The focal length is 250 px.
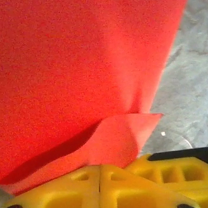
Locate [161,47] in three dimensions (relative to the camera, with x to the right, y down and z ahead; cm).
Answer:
(2.6, -2.6, 11.4)

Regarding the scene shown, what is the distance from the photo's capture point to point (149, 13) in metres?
0.096

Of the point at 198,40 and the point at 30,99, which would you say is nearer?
the point at 30,99

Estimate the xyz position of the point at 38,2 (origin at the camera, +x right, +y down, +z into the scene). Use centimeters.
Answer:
(-1.6, -2.5, 5.9)

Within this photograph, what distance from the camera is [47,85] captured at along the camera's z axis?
0.072m

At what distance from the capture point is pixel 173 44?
5.23 inches

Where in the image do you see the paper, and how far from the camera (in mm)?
[66, 47], 72 mm

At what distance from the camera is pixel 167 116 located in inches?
6.91

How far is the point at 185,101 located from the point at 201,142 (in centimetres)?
15.8

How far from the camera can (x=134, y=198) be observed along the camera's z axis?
7.3cm

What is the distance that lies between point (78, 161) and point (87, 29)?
0.046 metres

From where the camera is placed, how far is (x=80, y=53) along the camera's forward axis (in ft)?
0.251

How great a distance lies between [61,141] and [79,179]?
0.014m

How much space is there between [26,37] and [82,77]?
0.086 ft

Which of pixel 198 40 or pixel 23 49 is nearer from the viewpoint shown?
pixel 23 49

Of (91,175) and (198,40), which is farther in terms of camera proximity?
(198,40)

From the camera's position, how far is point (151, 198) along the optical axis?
7.1 cm

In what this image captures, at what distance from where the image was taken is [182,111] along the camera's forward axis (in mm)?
201
